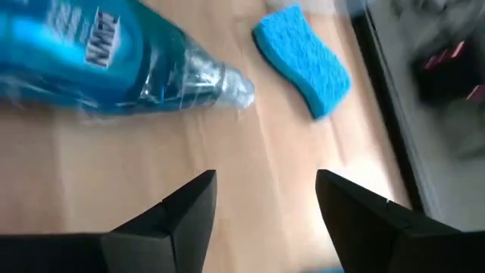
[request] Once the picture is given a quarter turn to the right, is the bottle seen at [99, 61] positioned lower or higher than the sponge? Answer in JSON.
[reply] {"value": "higher"}
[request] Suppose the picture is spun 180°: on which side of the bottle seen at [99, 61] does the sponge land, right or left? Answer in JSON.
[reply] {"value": "left"}
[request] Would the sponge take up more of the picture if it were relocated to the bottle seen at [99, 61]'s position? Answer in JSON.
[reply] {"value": "yes"}
